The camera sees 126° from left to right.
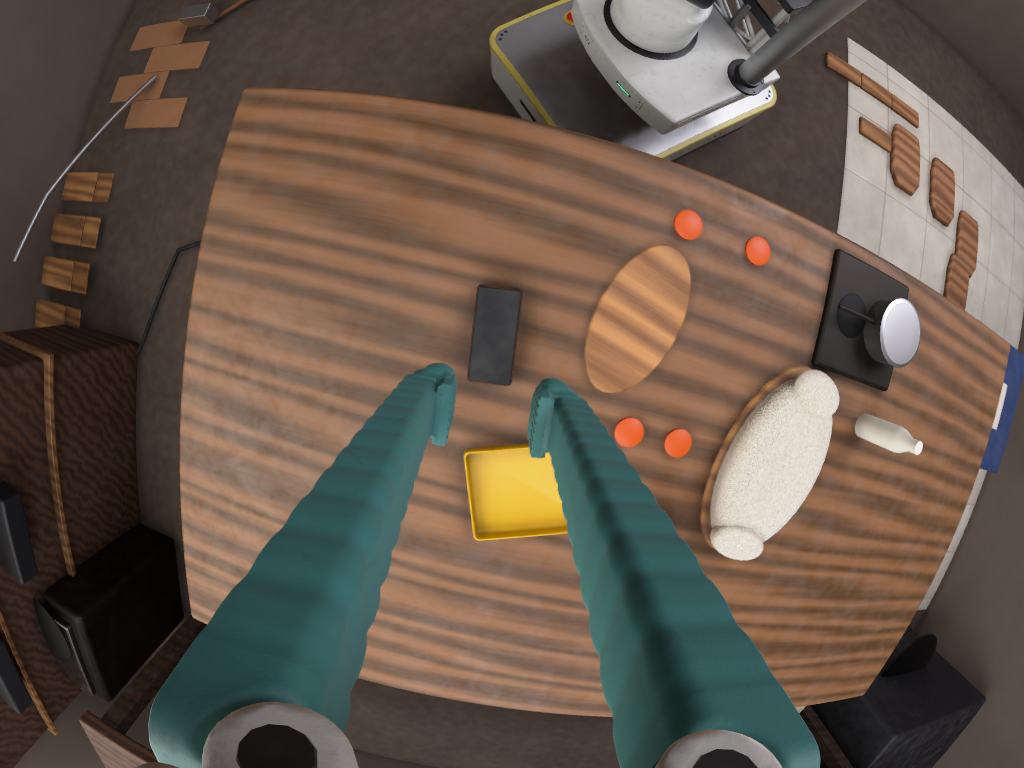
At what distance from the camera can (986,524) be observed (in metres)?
1.42

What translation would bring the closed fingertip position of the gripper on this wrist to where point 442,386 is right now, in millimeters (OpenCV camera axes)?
(-27, -15, -37)

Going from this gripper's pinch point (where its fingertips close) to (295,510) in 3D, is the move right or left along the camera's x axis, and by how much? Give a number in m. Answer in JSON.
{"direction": "left", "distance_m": 0.038}

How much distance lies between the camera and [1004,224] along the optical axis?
1277 millimetres

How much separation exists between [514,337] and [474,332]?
5.2 centimetres

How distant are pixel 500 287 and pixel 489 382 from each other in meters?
0.12

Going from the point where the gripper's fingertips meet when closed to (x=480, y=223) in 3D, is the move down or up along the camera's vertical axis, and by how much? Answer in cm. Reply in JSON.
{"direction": "up", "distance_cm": 23.2}

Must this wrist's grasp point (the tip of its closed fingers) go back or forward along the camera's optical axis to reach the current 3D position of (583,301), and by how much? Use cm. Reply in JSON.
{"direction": "forward", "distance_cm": 31.9}

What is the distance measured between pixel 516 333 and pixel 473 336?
5.5cm

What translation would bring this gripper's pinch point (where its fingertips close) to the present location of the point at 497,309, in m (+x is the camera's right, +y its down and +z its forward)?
(-0.006, -0.111, 0.285)

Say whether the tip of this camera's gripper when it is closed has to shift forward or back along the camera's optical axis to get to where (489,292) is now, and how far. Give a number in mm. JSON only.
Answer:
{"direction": "forward", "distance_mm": 281}

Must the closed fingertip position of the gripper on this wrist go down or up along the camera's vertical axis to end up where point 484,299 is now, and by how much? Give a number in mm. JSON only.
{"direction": "up", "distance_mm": 124}

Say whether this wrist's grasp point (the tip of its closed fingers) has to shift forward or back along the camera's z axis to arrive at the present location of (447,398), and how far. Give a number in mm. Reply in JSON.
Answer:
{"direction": "back", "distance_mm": 36}

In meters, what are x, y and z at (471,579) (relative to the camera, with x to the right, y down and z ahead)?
(-0.064, 0.311, 0.693)

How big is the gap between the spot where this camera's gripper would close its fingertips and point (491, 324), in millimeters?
303

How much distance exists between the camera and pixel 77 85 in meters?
1.00

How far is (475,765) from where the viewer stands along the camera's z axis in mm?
1688

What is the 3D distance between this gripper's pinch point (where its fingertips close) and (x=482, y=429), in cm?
35.2

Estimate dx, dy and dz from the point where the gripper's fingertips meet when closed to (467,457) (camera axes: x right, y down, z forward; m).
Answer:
(-0.050, 0.088, 0.348)

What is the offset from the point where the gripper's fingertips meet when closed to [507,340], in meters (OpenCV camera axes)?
(0.007, -0.072, 0.292)
